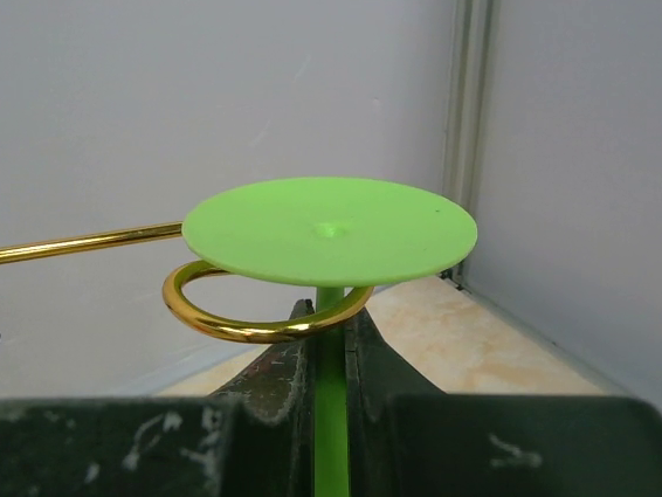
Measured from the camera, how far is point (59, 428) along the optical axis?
3.3 cm

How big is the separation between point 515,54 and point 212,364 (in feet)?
1.43

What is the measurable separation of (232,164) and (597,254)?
1.181 ft

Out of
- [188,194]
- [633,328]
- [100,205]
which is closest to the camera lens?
[100,205]

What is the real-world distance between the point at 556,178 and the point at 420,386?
438 mm

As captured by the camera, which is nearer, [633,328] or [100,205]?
[100,205]

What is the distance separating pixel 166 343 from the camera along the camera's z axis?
0.45 metres

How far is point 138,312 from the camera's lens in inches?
16.57

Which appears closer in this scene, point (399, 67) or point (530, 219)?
point (399, 67)

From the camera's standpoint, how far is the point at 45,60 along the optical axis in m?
0.31

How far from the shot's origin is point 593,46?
1.257 feet

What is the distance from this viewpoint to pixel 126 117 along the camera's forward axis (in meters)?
0.35

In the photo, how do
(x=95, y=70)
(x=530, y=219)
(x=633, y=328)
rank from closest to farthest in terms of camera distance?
(x=95, y=70)
(x=633, y=328)
(x=530, y=219)

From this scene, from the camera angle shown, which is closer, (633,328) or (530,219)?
(633,328)

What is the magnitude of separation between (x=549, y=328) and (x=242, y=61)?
429 millimetres

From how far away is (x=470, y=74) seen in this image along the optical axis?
47.9 centimetres

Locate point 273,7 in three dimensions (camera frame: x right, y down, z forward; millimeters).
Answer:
(-47, -195, 372)

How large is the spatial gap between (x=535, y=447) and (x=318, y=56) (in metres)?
0.42

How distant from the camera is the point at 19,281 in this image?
0.36m

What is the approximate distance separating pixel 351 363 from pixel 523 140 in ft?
1.47

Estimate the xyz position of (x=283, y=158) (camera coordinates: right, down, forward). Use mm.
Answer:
(-44, -85, 434)

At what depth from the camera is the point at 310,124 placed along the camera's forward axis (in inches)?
17.09

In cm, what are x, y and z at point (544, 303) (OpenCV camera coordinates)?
(24.5, 6.3, 51.5)
